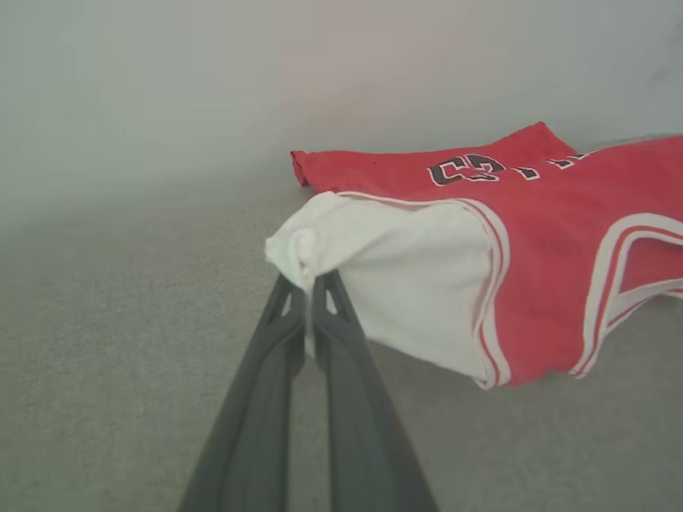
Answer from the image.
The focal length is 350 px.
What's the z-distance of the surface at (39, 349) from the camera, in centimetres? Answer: 21.3 centimetres from the camera.
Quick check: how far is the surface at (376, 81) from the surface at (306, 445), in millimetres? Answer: Straight line: 415 millimetres.
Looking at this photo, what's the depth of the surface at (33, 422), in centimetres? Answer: Maybe 18.4 centimetres.
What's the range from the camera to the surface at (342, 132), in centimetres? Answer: The depth is 48.0 centimetres.
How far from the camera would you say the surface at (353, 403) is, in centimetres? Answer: Estimated at 6.5 centimetres.
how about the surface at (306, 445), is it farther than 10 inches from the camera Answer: no
